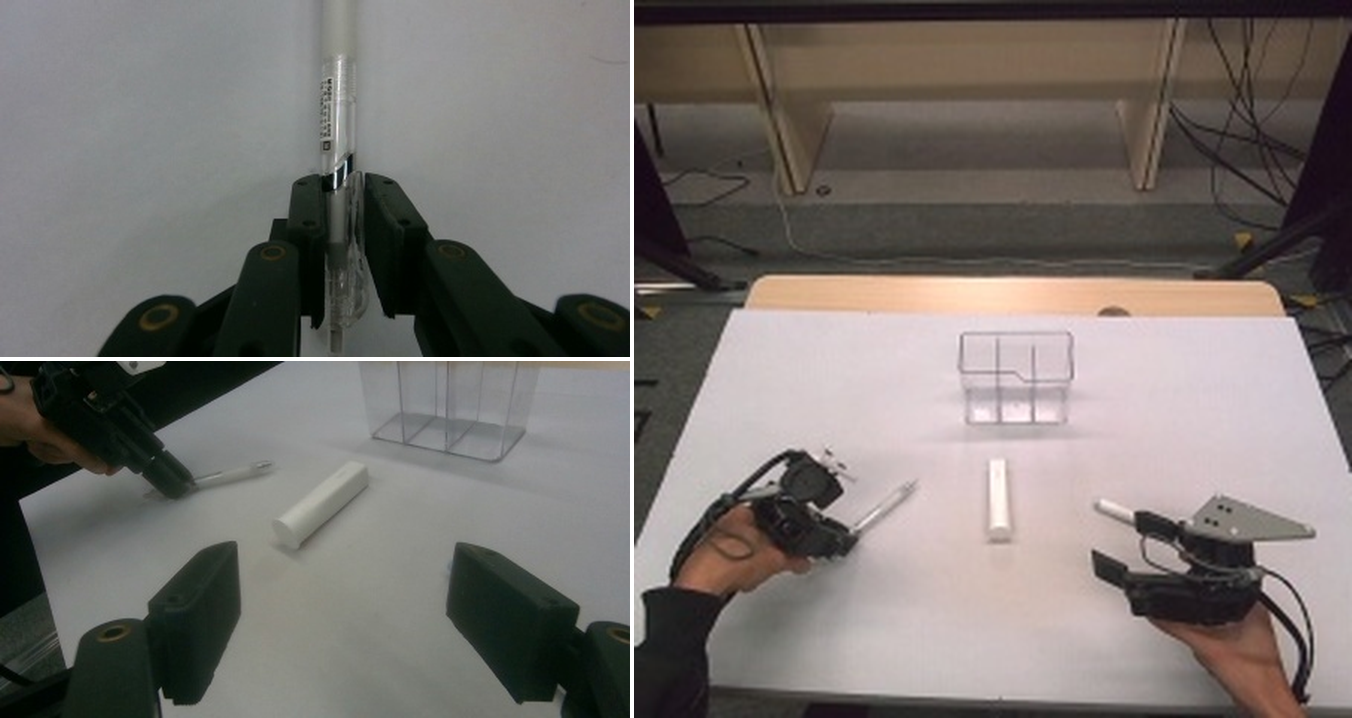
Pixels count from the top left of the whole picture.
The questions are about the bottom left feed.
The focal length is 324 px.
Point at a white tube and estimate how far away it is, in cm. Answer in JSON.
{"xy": [320, 503], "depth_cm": 23.7}
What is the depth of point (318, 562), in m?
0.224
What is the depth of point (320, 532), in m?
0.245
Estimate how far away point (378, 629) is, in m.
0.177
